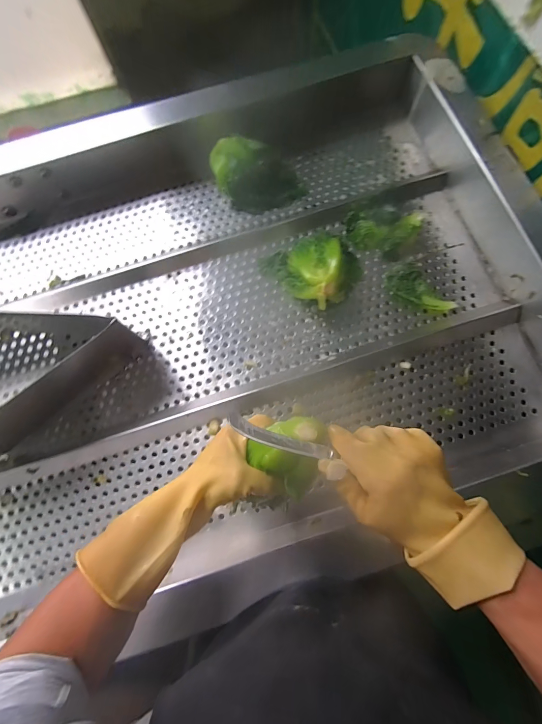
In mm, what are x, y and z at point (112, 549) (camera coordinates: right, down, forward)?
(-164, 194, 333)

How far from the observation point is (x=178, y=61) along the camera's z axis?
134.1cm

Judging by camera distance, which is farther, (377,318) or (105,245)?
(105,245)

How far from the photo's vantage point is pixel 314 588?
0.387 m

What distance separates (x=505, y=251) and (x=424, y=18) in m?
0.569

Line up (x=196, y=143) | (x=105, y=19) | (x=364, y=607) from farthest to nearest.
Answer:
(x=105, y=19)
(x=196, y=143)
(x=364, y=607)

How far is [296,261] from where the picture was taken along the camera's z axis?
61.7 cm

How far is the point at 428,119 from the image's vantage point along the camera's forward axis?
2.303 ft

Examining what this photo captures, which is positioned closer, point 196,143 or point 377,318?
point 377,318

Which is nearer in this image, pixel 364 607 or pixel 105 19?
pixel 364 607

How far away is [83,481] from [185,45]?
1659 mm

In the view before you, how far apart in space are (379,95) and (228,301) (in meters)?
0.607

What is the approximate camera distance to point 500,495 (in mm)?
563

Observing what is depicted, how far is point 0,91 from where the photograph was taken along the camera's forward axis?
133.6 cm

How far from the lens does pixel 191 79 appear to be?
4.562ft

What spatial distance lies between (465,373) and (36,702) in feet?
2.253

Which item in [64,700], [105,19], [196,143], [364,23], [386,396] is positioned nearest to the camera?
[64,700]

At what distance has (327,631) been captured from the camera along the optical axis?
290 millimetres

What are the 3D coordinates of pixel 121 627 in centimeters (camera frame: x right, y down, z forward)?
(-15.7, 27.8, 33.8)

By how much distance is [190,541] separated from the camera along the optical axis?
21.09 inches

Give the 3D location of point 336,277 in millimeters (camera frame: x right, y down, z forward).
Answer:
(116, -150, 573)

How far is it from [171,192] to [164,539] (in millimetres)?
699

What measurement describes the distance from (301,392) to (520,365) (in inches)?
16.21
